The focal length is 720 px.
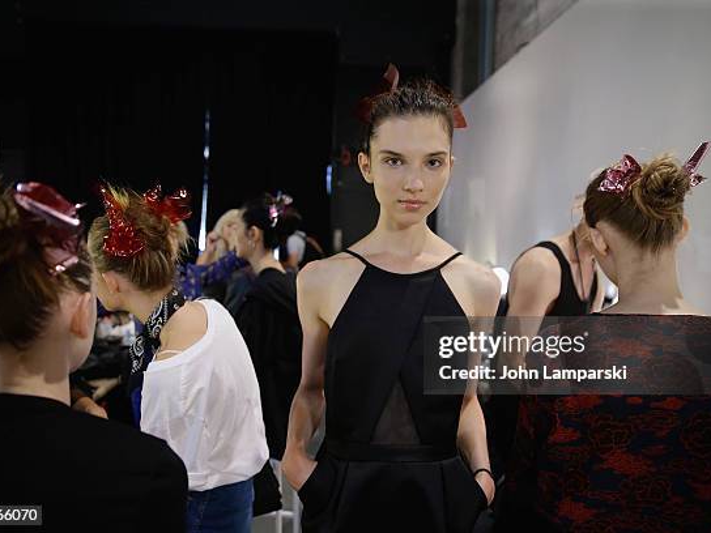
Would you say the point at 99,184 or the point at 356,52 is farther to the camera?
the point at 356,52

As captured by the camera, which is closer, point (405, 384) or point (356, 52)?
point (405, 384)

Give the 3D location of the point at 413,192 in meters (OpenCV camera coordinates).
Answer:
(0.11, -0.14, 1.40)

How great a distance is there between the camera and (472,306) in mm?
1440

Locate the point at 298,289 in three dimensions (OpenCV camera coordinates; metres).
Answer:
(-0.12, 0.05, 1.46)

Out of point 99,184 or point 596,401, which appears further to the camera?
point 99,184

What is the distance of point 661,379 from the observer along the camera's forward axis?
51.2 inches

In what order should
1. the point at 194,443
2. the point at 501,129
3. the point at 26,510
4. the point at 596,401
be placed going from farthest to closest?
1. the point at 501,129
2. the point at 194,443
3. the point at 596,401
4. the point at 26,510

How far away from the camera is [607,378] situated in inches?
51.1

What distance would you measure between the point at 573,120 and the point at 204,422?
2.25m

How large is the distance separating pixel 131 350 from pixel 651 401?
3.60 feet

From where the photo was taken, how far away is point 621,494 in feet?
4.31

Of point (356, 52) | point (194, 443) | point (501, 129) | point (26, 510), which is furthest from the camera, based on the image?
point (356, 52)

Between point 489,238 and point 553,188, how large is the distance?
95 cm

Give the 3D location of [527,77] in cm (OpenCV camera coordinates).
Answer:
(92, -101, 385)

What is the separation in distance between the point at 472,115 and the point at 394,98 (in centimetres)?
361

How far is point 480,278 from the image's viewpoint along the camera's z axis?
4.75 ft

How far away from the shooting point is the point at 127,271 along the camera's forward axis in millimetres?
1593

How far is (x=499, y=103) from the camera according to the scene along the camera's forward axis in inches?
169

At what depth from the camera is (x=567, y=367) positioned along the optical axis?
53.5 inches

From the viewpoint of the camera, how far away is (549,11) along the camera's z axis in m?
4.33

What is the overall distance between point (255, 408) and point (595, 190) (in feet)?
3.03

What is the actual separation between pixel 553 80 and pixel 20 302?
3.01 m
